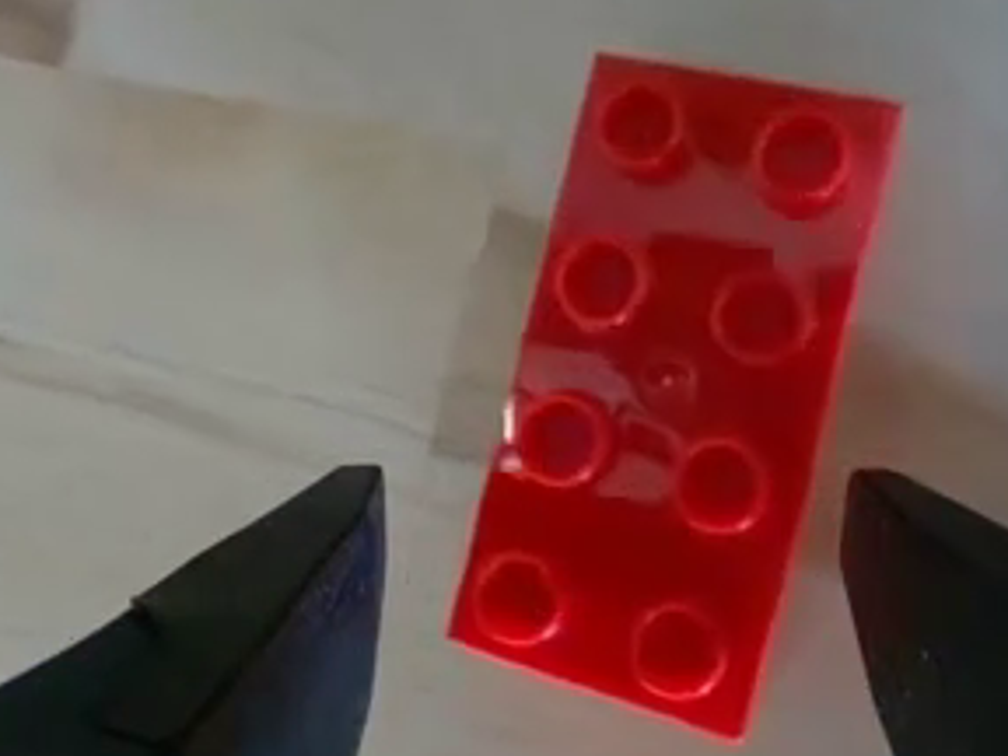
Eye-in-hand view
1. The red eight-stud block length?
6.1 centimeters
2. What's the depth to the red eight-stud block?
10.8 centimeters
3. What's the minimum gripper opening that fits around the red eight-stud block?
3.0 centimeters
